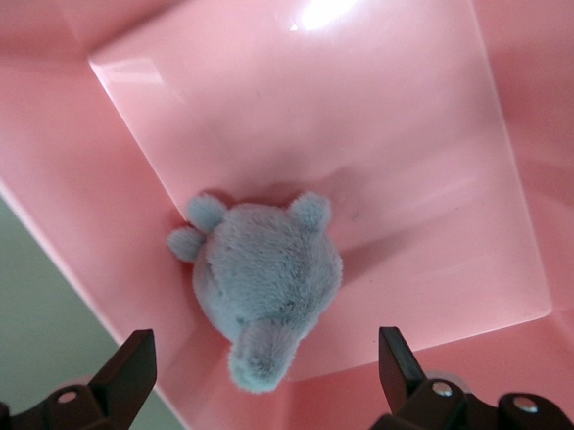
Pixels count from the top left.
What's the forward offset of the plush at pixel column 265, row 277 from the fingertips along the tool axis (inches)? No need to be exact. Roughly 2 inches
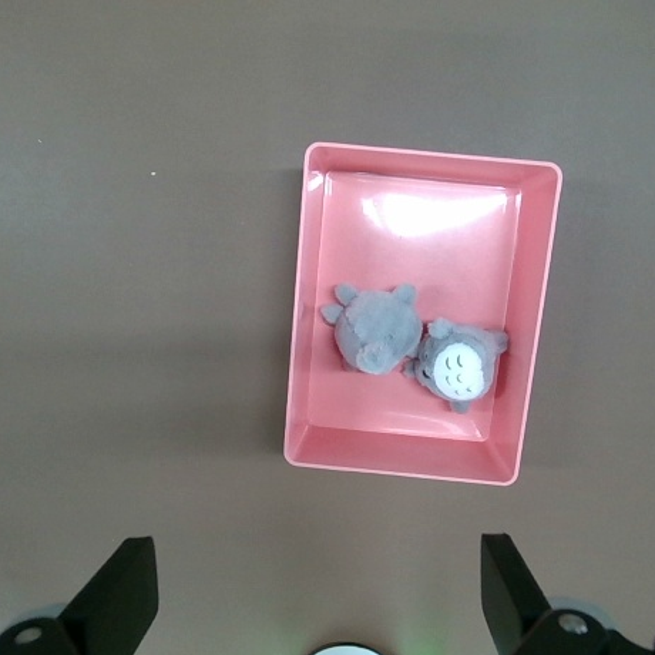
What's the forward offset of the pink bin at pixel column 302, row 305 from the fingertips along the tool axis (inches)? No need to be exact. Roughly 16 inches
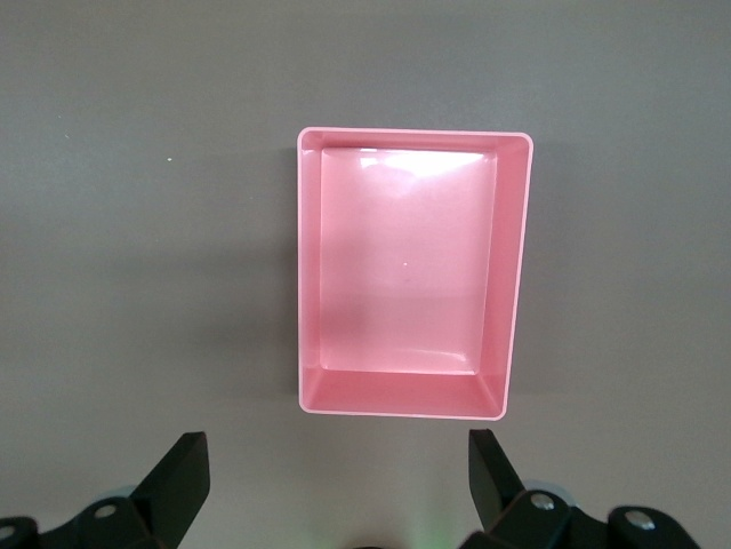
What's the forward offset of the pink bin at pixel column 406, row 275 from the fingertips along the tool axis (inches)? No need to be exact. Roughly 16 inches
